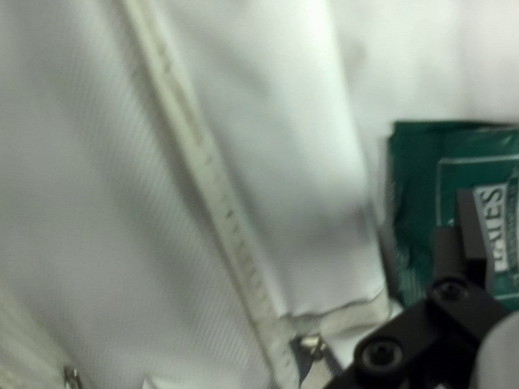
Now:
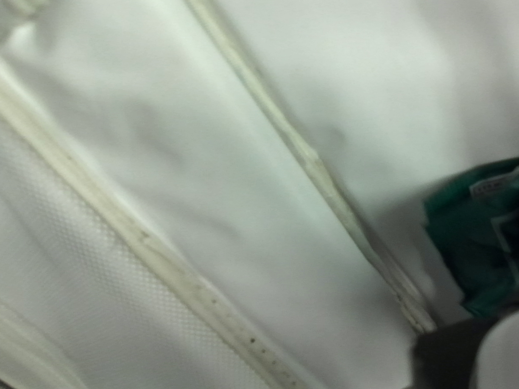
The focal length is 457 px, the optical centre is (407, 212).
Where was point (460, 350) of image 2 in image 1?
on the gripper
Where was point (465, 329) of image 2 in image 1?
on the gripper
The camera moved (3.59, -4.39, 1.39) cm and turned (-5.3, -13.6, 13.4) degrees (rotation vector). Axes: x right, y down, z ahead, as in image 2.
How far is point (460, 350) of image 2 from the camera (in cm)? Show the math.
In image 1: it moves with the camera, so can't triangulate
Estimated depth ~ 9.9 cm
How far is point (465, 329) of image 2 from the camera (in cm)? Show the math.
In image 1: it moves with the camera, so can't triangulate
Estimated depth ~ 10.6 cm
